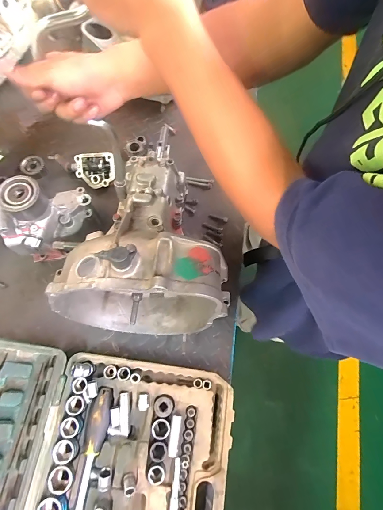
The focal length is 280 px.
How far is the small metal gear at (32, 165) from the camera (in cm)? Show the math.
Edge pixels: (19, 165), (44, 165)
Physical size ≈ 6.6 cm
Size in the image = 44 - 19 = 25 px
Distance = focal length · physical size / size in the image = 280 · 6.6 / 25 = 73.9 cm
